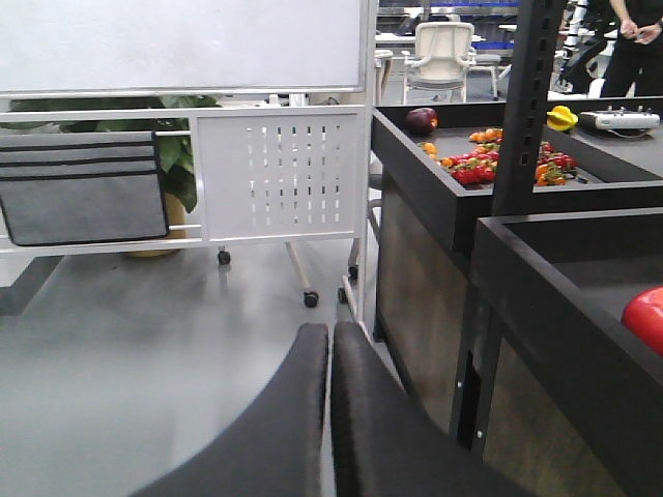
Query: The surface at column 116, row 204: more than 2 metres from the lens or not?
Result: Nope
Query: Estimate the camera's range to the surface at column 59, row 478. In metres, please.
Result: 1.208 metres
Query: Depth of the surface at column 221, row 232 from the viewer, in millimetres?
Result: 1447 millimetres
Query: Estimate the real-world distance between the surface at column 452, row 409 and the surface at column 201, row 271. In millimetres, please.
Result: 1396 millimetres
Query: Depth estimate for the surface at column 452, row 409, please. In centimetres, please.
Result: 100.2 centimetres
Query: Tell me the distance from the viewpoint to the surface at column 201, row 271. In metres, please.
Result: 2.148 metres
